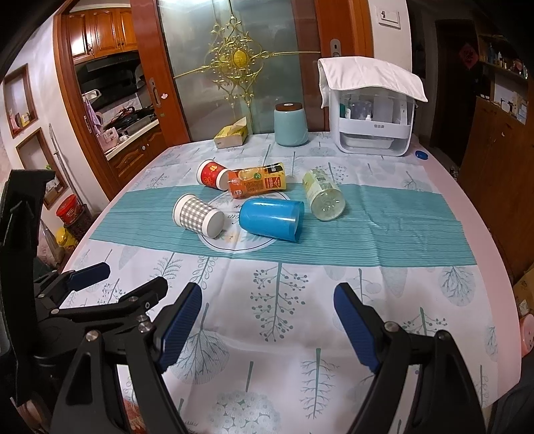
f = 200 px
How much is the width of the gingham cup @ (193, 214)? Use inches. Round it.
2 inches wide.
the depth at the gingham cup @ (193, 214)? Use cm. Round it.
I'd estimate 35 centimetres.
